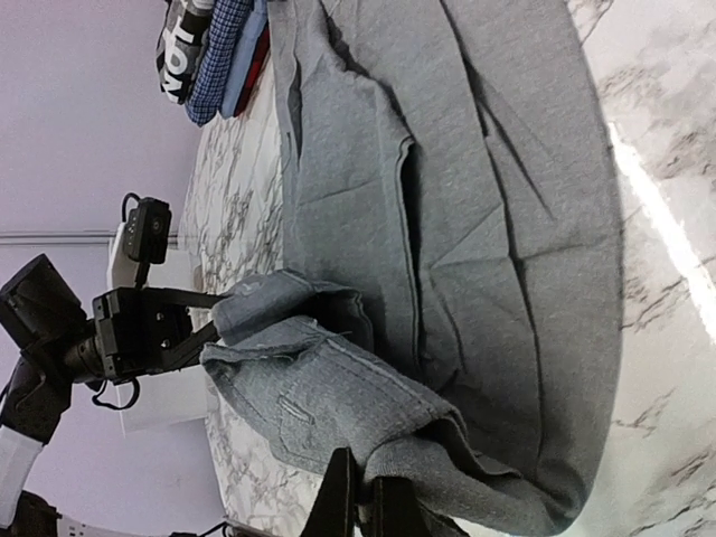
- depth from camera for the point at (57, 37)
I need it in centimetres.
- Its depth is about 43 centimetres.
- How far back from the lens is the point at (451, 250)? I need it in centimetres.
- I'd estimate 17 centimetres.
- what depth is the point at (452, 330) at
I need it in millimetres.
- Approximately 172 millimetres.
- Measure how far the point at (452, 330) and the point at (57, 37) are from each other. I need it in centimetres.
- roughly 71 centimetres
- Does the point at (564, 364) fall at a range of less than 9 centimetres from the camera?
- Nope.
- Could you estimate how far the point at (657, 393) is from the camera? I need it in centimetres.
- 10 centimetres or so.
